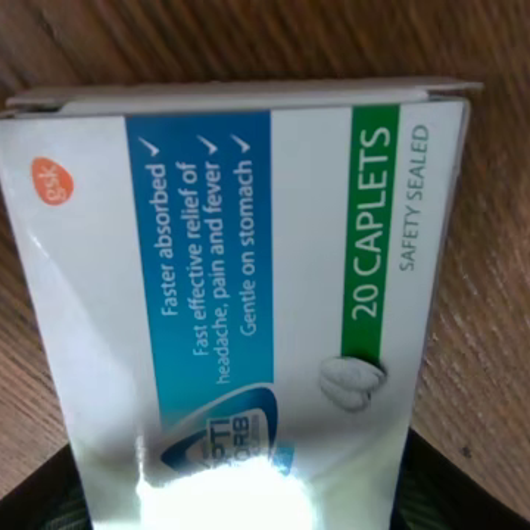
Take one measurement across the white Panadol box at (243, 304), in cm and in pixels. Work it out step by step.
True size ≈ 5.1 cm
Opposite edges: (34, 304), (430, 304)
Size in the image = 430 - 34 = 396 px
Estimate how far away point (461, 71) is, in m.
0.078
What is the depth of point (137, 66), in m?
0.073
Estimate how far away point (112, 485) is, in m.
0.071
